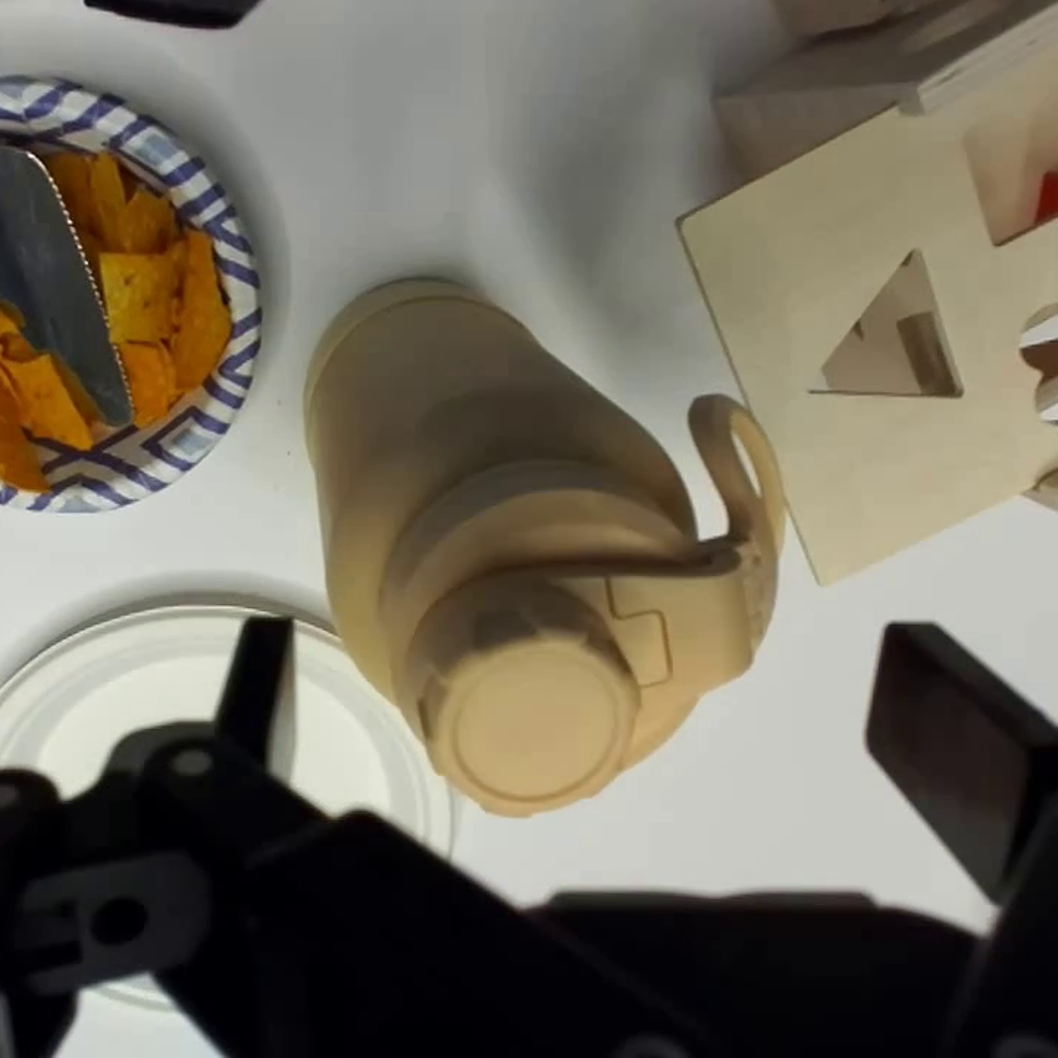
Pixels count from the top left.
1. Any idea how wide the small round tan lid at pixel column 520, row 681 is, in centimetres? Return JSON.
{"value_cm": 4}
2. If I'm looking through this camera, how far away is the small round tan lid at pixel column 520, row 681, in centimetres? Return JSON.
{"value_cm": 19}
